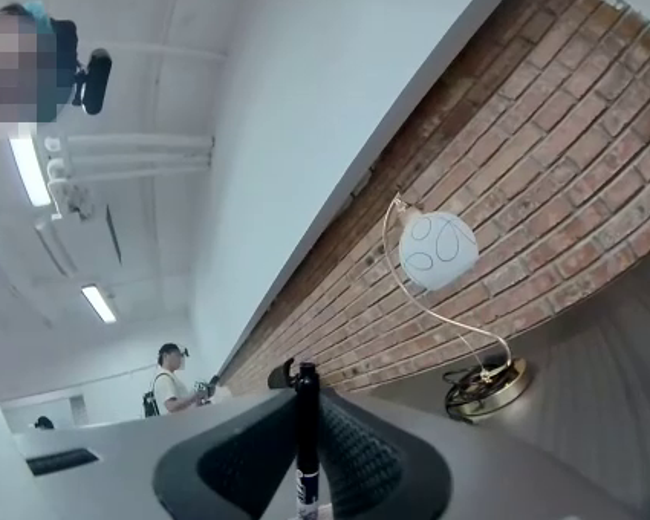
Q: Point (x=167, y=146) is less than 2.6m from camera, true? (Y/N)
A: Y.
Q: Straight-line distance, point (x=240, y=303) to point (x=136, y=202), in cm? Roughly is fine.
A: 180cm.
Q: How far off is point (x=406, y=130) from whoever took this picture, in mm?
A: 687mm.
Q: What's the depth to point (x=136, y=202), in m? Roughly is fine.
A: 2.08m.
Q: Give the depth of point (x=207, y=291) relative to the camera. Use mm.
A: 2543mm.
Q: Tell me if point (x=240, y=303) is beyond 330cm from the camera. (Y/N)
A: N.
